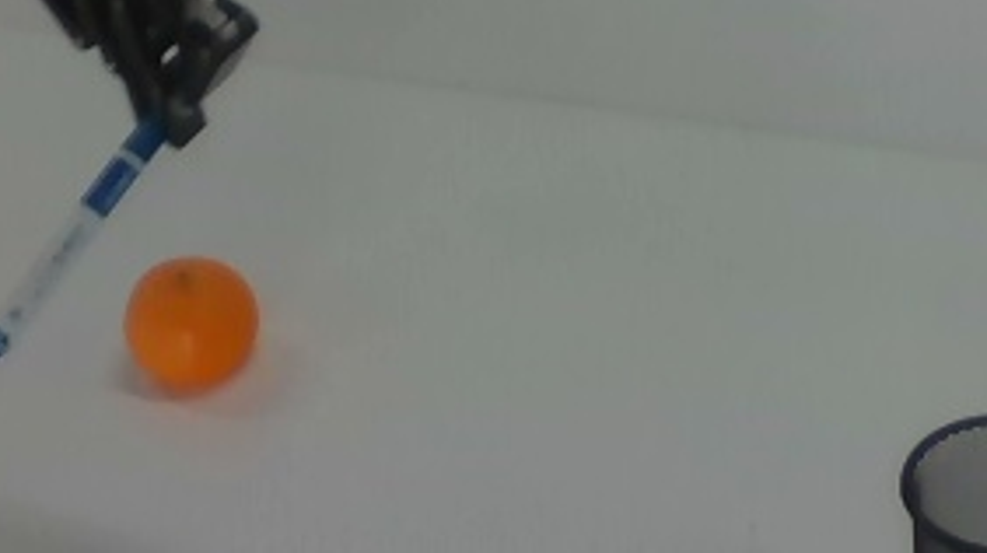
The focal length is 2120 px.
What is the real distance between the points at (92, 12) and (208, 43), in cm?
7.0
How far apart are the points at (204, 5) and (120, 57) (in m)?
0.080
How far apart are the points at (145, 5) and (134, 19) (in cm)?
0.9
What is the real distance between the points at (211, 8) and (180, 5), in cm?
1.3
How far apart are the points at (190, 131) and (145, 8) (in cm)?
8.4
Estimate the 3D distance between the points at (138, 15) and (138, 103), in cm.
8.0
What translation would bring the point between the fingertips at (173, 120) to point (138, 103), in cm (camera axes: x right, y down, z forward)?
-1.5, -0.8, -1.3
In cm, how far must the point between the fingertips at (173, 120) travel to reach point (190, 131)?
2.5
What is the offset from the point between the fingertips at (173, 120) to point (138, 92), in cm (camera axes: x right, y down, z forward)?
-1.4, -1.2, -1.6
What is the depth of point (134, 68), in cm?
97.3
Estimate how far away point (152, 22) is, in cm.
91.6
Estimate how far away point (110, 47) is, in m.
0.957
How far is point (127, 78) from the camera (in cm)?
97.1
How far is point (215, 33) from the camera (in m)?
0.895
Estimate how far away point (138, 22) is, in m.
0.915
